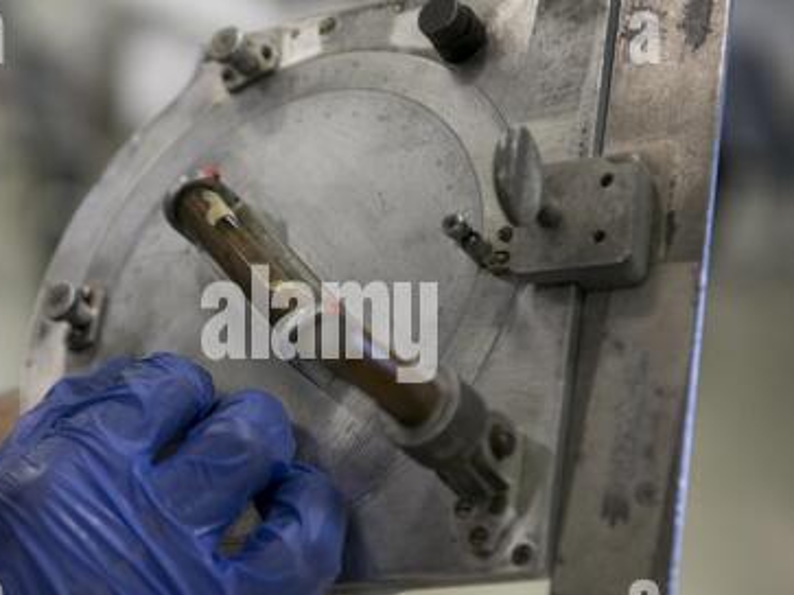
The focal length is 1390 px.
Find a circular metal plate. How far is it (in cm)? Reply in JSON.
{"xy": [322, 197], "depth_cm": 45.2}
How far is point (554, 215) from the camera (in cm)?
39.6
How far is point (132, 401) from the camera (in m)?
0.419
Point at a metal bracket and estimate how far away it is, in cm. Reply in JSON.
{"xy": [571, 217], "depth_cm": 39.6}
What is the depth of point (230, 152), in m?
0.484
